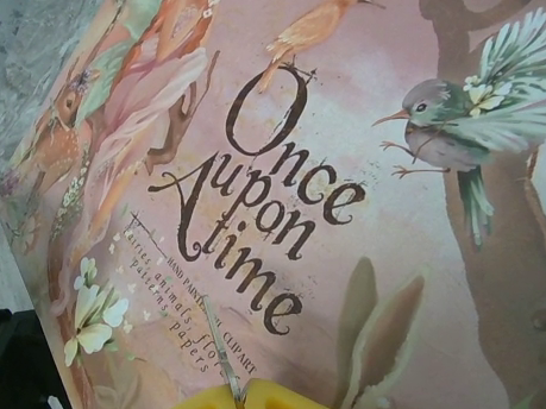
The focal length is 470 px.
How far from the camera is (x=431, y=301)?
0.09 meters

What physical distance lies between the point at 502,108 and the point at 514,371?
4.7 centimetres

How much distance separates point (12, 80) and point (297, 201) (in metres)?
0.53

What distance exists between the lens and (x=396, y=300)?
0.09m

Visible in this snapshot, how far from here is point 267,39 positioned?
5.42 inches

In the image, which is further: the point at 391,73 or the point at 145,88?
the point at 145,88

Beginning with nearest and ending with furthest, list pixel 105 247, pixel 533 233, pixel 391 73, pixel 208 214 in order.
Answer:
pixel 533 233 < pixel 391 73 < pixel 208 214 < pixel 105 247

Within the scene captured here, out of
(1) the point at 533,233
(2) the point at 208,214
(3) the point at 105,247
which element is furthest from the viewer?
(3) the point at 105,247

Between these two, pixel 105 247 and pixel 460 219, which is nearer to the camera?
pixel 460 219

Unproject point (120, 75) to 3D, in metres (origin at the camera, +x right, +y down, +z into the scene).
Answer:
(-0.060, -0.051, 0.183)

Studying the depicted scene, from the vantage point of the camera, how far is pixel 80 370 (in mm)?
141

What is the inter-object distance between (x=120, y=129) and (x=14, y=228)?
78 millimetres

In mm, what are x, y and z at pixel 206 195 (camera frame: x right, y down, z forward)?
(-19, -2, 132)

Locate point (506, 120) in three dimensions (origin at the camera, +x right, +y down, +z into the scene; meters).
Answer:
(0.043, -0.015, 0.090)

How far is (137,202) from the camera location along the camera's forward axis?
15.1cm

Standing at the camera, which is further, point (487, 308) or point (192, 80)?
point (192, 80)

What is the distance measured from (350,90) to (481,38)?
0.03m

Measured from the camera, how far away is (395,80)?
0.351 ft

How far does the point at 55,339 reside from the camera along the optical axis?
0.507 feet

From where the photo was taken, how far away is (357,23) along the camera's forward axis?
11.9cm

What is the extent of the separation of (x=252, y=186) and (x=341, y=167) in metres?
0.03

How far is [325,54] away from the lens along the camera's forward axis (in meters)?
0.12

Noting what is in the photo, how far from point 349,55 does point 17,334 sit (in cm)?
18.0
